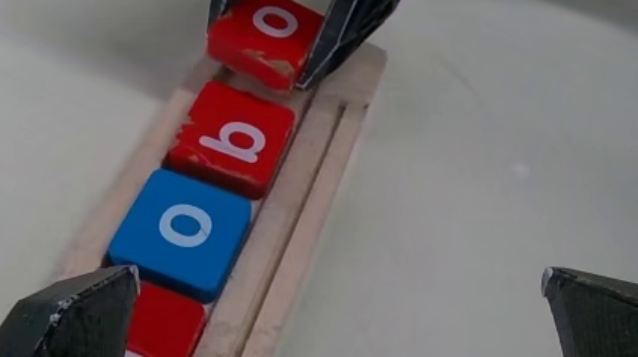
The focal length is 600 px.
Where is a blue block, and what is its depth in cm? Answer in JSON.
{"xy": [183, 234], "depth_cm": 16.2}
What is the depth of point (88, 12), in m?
0.212
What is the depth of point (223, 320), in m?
0.159
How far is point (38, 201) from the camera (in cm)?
17.3
